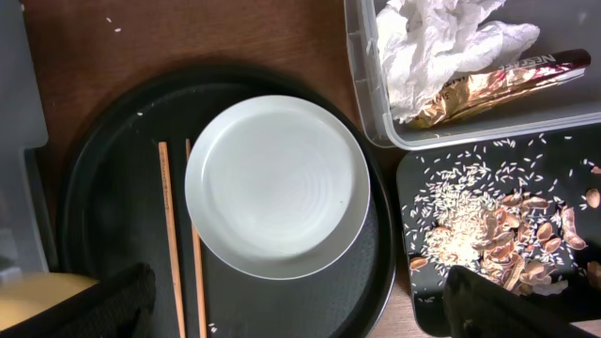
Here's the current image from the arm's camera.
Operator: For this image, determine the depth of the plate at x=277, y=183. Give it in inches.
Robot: Around 12.9 in.
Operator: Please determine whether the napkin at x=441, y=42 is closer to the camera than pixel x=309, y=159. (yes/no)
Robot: Yes
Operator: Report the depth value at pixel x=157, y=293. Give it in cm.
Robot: That's 34.9 cm.
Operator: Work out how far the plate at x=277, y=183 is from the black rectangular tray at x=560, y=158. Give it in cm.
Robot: 29.8 cm or so.
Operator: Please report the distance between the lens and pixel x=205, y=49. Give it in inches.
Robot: I'd estimate 12.7 in.
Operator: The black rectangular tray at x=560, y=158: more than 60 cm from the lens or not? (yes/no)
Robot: No
